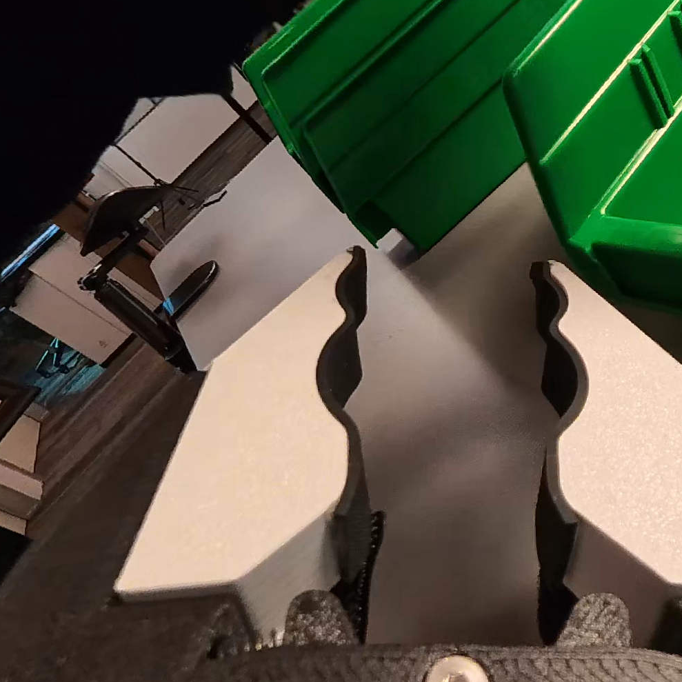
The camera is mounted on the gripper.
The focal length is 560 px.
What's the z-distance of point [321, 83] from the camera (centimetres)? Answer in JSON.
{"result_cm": 25}
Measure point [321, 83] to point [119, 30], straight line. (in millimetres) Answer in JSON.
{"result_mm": 87}
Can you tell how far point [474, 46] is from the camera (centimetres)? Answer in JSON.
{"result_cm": 26}
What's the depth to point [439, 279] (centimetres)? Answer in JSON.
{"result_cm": 30}
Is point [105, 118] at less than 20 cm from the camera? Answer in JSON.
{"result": false}
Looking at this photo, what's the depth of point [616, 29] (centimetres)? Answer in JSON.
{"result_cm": 15}
